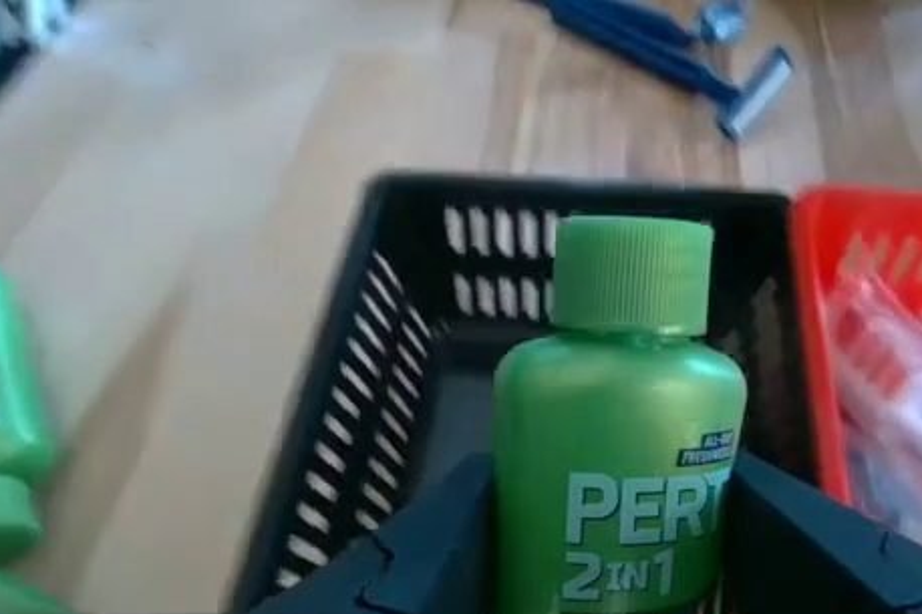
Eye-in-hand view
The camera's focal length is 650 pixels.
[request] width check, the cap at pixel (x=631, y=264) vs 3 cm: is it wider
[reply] No
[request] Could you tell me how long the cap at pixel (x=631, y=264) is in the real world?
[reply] 2.1 cm
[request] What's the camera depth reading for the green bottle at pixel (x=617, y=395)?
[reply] 8.2 cm
